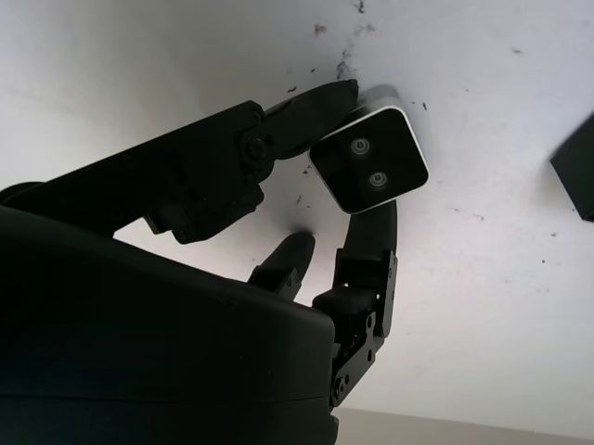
[request] Can you tell if pixel [535, 246] is more than 10 cm away from the camera?
A: No B: Yes
[reply] B: Yes
[request] Range to pixel [145, 127]?
A: 18.3 cm B: 47.8 cm C: 29.6 cm D: 11.4 cm
[reply] A: 18.3 cm
[request] Distance from camera: which is greater, pixel [491, 320] or pixel [265, 35]?
A: pixel [265, 35] B: pixel [491, 320]
[reply] B: pixel [491, 320]
